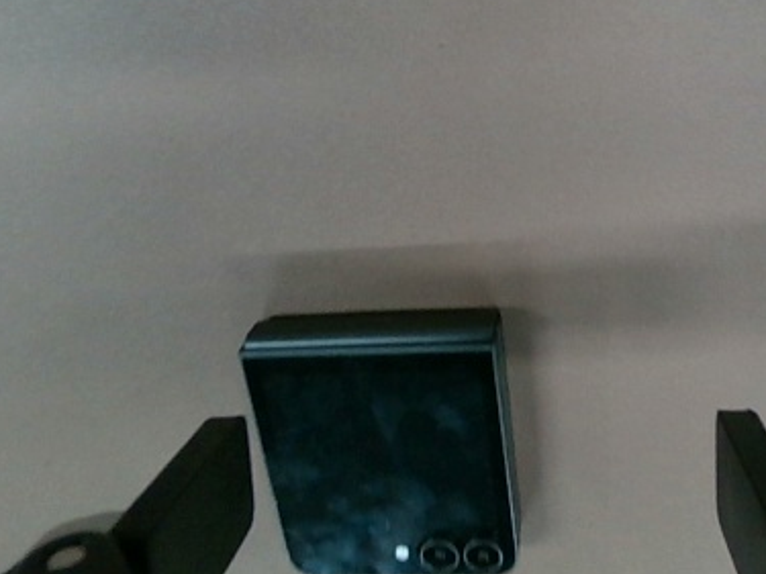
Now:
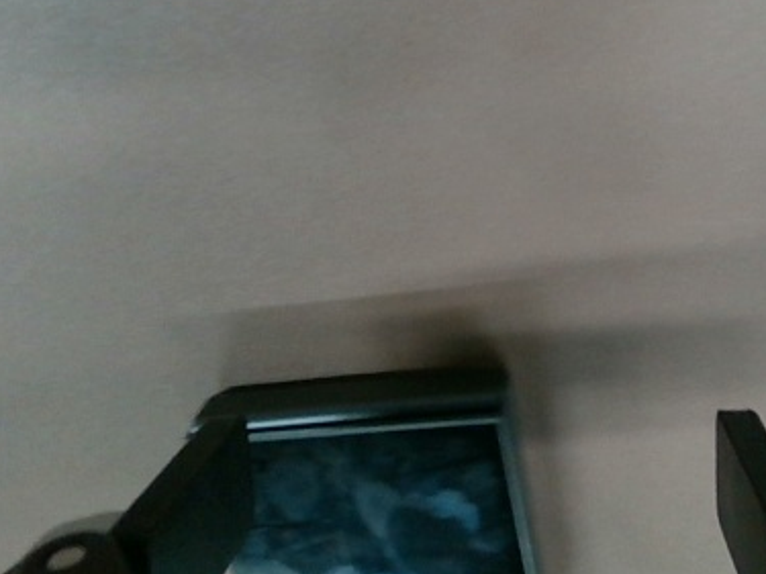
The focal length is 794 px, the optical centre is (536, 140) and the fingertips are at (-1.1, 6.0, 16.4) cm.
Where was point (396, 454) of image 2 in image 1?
[407, 372]
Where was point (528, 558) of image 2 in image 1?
[507, 467]
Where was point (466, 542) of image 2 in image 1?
[459, 450]
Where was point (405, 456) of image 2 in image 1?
[414, 374]
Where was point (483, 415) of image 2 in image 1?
[480, 343]
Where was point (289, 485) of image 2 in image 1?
[318, 393]
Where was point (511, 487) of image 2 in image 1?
[500, 404]
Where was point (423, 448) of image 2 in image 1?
[429, 368]
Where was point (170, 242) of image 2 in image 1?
[233, 193]
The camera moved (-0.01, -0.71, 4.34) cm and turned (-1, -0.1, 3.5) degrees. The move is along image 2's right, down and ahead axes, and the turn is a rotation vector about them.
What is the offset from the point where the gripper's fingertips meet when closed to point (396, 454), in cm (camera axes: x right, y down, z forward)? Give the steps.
Match in image 1: (407, 372)
Lens distortion: small
With the camera's turn undone = (407, 372) rotated by (1, 0.1, -3.5) degrees = (423, 364)
Shift in y = 364 − 454 = -90 px
Pixels from centre = 364 − 140 = 224 px
Depth = (focal length × move down − pixels from centre × move ahead) / shift = (794 × (-0.71) − 224 × 4.34) / (-90) = (-563.74 − 972.16) / (-90) = -1535.9 / (-90) = 17.1 cm
Right of the camera = (x − centre x) × depth / focal length = (396 − 536) × 17.1 / 794 = -3.0 cm
Down from the camera = (y − centre y) × depth / focal length = (454 − 140) × 17.1 / 794 = 6.8 cm
Offset = (right, down, depth) − fingertips = (-3.0, 6.8, 17.1) − (-1.1, 6.0, 16.4) = (-1.9, 0.8, 0.7) cm
Between the fingers? maybe
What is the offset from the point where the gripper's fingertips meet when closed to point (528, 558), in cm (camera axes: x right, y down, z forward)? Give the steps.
Match in image 1: (507, 467)
Lens distortion: small
With the camera's turn undone = (507, 467) rotated by (1, 0.1, -3.5) degrees = (528, 452)
Shift in y = 452 − 558 = -106 px
Pixels from centre = 452 − 140 = 312 px
Depth = (focal length × move down − pixels from centre × move ahead) / shift = (794 × (-0.71) − 312 × 4.34) / (-106) = (-563.74 − 1354.08) / (-106) = -1917.82 / (-106) = 18.1 cm
Right of the camera = (x − centre x) × depth / focal length = (528 − 536) × 18.1 / 794 = -0.2 cm
Down from the camera = (y − centre y) × depth / focal length = (558 − 140) × 18.1 / 794 = 9.5 cm
Offset = (right, down, depth) − fingertips = (-0.2, 9.5, 18.1) − (-1.1, 6.0, 16.4) = (0.9, 3.5, 1.7) cm
Between the fingers? no
